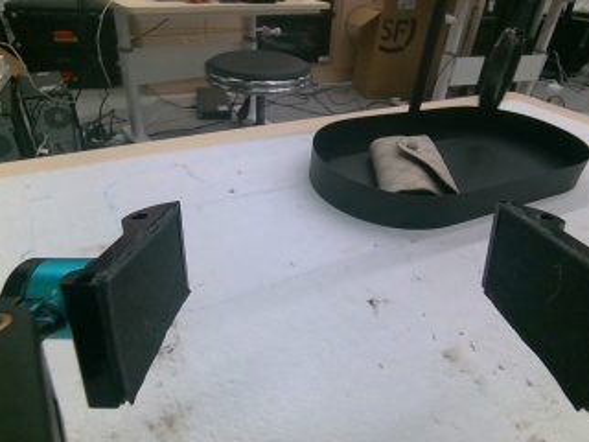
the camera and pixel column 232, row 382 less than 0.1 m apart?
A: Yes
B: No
B

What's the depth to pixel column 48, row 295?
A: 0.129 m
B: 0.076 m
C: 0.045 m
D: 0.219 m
B

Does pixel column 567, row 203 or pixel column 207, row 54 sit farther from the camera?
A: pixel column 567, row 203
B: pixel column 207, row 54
B

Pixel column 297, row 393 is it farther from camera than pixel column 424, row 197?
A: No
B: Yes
A

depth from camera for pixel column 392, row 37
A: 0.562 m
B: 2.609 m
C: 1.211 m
B

